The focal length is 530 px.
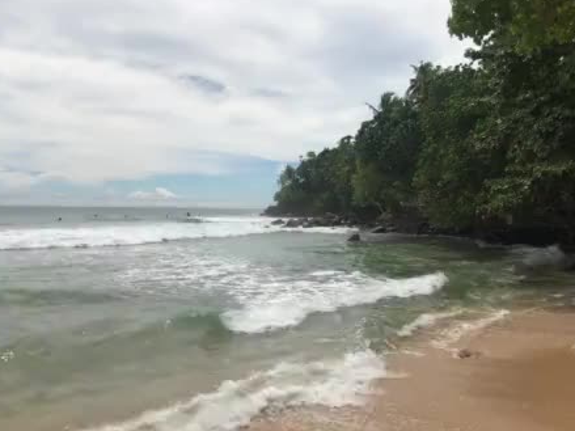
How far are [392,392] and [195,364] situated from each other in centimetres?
258

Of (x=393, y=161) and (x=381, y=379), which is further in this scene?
(x=393, y=161)

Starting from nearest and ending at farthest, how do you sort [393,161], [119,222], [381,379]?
1. [381,379]
2. [393,161]
3. [119,222]

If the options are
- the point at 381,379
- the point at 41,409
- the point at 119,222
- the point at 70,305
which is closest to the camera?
the point at 41,409

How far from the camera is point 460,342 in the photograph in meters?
8.10

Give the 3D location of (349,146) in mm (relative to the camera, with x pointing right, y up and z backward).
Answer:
(6405, 7266, -55941)

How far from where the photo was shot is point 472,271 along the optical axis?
17052 mm

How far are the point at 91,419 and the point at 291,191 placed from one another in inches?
2758

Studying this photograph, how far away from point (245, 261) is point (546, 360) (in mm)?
14596

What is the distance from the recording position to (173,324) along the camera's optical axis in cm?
913

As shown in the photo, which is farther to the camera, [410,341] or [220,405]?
[410,341]

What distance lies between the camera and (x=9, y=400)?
5555mm

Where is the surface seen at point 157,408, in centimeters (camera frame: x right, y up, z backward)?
(-133, -197, -537)

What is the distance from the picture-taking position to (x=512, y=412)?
525 cm

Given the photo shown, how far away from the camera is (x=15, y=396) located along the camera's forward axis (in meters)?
5.68

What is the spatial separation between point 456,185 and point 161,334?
16215 millimetres

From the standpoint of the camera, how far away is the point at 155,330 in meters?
8.69

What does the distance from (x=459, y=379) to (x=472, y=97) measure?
17.9m

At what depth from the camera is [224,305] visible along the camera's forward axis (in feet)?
36.4

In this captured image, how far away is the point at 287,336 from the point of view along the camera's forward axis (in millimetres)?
8508

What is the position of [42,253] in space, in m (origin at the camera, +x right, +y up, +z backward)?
(-10.95, -1.70, -23.17)

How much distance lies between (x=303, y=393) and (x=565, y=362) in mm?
3541
